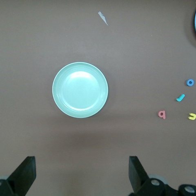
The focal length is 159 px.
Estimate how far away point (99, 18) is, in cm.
55.3
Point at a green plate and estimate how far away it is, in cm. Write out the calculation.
Pixel: (80, 90)
Edge pixels: (52, 90), (108, 90)
Size in the image = 108 - 52 = 56 px
Real size: about 19.8 cm
Depth = focal length * real size / size in the image = 159 * 19.8 / 56 = 56.2 cm
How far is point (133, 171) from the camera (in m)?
0.134
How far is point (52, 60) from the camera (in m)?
0.571
